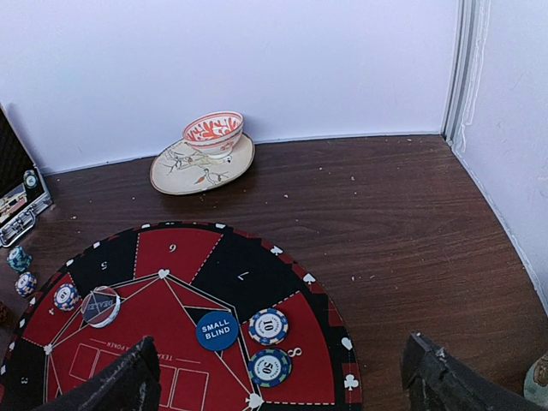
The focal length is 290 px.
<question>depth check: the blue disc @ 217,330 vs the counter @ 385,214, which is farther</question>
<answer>the counter</answer>
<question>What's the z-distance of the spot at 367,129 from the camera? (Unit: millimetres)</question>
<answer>569 mm</answer>
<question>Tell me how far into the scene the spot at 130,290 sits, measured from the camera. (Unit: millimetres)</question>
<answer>340 mm</answer>
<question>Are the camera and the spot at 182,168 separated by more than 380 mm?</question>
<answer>yep</answer>
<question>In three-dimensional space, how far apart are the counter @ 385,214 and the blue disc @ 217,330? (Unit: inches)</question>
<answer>10.7 in</answer>
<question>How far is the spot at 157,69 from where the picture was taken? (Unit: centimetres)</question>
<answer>48.5 cm</answer>
